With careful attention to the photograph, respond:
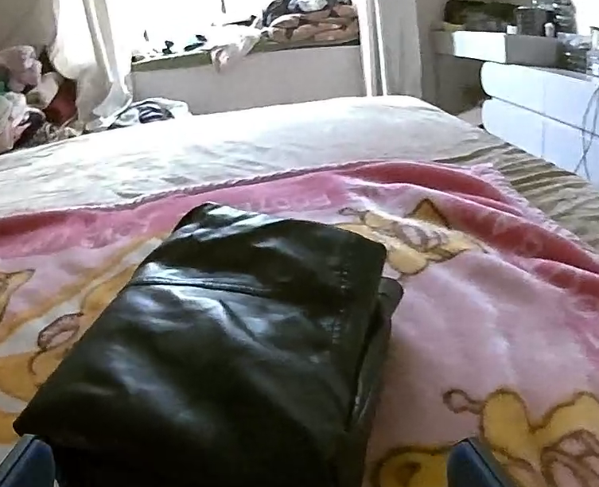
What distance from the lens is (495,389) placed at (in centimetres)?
32.9

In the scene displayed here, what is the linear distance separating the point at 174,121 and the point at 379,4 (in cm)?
155.8

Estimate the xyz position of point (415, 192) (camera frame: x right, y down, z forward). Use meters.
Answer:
(0.168, -0.076, 0.694)

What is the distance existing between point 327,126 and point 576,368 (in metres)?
1.05

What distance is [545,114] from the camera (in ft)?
5.82

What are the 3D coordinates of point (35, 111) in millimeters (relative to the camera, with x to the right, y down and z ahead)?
(-1228, -666, 2029)

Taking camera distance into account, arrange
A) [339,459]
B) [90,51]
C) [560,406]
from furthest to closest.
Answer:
[90,51] → [560,406] → [339,459]

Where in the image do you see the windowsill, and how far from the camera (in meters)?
[248,51], 2.785 meters

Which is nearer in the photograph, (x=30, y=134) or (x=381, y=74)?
(x=30, y=134)

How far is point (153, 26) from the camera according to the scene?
117.48 inches

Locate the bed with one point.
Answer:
[255, 143]

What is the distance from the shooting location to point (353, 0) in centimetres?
278.8

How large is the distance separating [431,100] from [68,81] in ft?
7.04

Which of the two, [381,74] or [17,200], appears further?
[381,74]

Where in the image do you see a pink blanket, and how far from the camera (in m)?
(534,342), 0.376 m

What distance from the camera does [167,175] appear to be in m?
1.04

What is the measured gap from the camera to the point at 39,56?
2.35 meters

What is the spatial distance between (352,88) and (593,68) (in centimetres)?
151.2

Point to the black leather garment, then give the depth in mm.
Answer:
(223, 366), 260 mm

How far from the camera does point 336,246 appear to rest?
37.7 cm

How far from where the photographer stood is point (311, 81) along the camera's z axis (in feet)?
9.47
